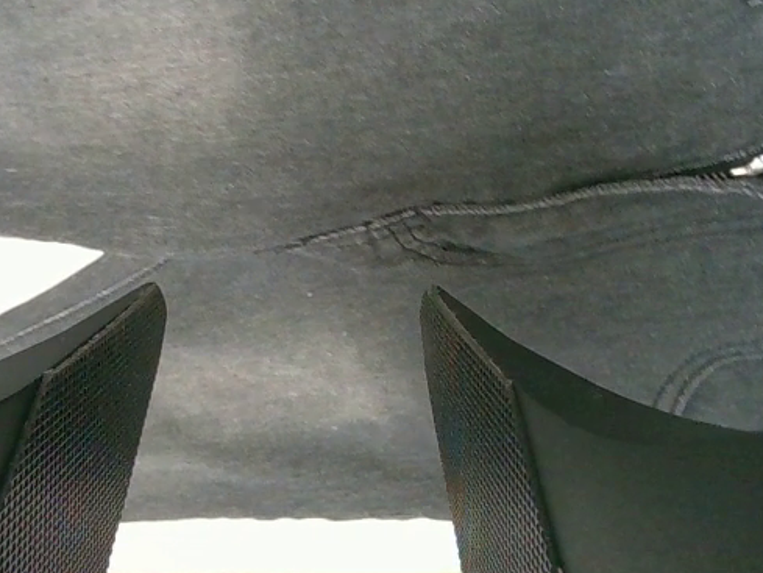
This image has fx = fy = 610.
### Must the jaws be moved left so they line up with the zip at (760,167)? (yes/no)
No

